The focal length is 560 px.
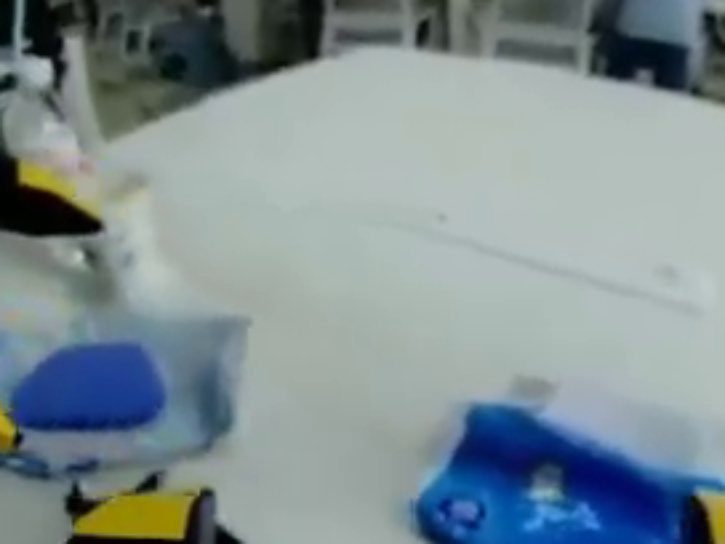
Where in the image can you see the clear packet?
(94, 388)

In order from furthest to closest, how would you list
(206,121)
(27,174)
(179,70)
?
(179,70) > (206,121) > (27,174)

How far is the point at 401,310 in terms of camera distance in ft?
1.255

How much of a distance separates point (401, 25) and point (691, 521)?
9.369 feet

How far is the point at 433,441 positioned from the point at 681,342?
0.594ft

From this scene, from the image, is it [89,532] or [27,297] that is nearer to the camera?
[89,532]

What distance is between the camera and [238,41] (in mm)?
4123

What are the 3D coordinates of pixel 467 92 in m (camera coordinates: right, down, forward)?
(0.154, -0.269, 0.801)

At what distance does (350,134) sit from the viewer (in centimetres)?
67.4

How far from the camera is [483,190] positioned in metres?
0.527

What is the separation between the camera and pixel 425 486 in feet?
0.815

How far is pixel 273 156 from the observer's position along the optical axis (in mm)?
629

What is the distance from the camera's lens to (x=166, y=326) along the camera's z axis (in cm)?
36.8

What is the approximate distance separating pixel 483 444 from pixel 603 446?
0.055 m

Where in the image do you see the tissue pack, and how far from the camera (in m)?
(574, 508), 0.228 m

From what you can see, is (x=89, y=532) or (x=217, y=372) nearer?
(x=89, y=532)

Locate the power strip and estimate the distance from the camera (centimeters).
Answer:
(574, 254), 42.5 centimeters

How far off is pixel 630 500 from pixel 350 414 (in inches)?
6.16

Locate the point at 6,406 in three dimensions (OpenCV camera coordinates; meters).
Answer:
(-0.235, 0.089, 0.309)

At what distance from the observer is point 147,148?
27.30 inches
